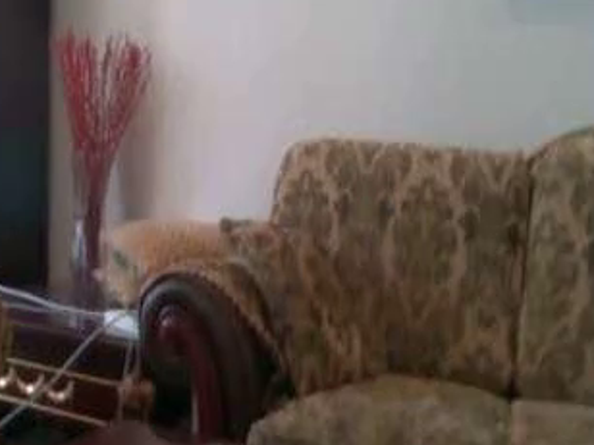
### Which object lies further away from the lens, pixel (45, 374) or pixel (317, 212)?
pixel (317, 212)

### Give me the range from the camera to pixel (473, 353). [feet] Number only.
6

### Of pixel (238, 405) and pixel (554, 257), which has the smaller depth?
pixel (238, 405)

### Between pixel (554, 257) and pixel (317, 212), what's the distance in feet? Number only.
2

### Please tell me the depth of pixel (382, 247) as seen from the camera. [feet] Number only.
6

